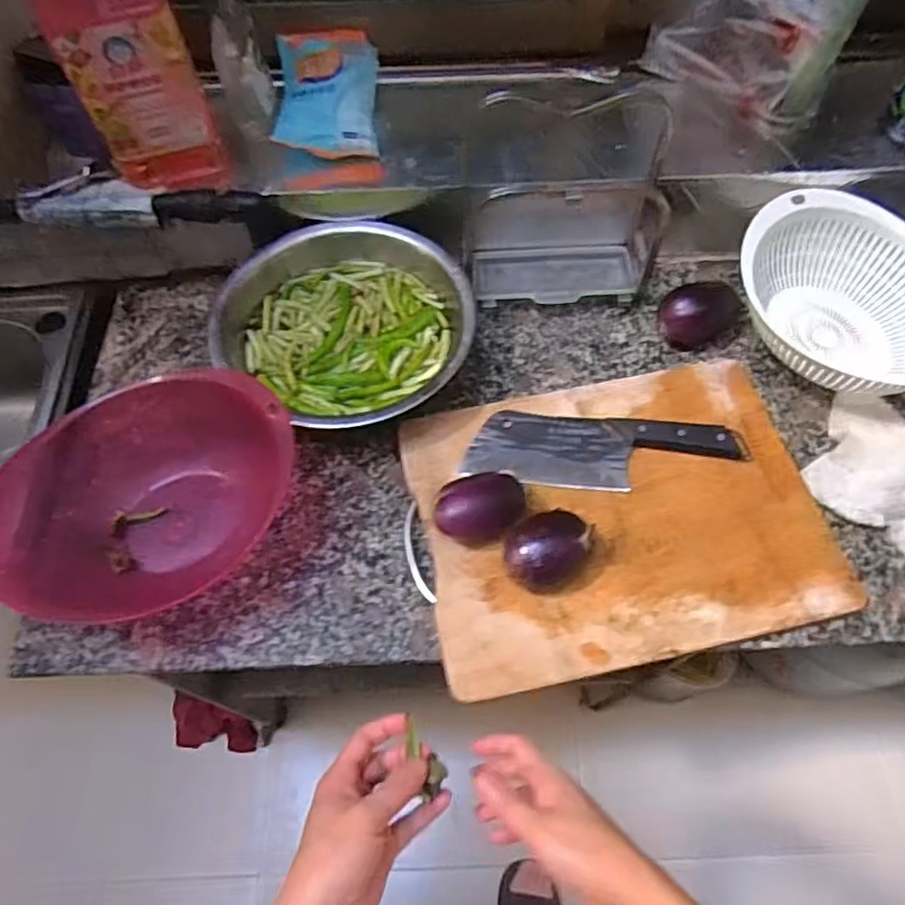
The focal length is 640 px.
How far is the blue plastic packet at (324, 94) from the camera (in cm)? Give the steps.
Edges: (326, 30), (327, 159)
Actual size: about 14.8 cm
Size in pixels = sqrt((327 - 326)^2 + (159 - 30)^2) = 129 px
Distance from the camera = focal length * actual size / size in pixels = 640 * 14.8 / 129 = 73.4 cm
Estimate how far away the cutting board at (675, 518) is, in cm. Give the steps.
Edges: (433, 615), (832, 532)
Actual size: about 40.9 cm
Size in pixels = sqrt((832 - 433)^2 + (615 - 532)^2) = 408 px
Distance from the camera = focal length * actual size / size in pixels = 640 * 40.9 / 408 = 64.2 cm
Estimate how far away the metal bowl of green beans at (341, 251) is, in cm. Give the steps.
Edges: (207, 324), (477, 324)
Actual size: about 30.5 cm
Size in pixels = 477 - 207 = 270 px
Distance from the camera = focal length * actual size / size in pixels = 640 * 30.5 / 270 = 72.3 cm
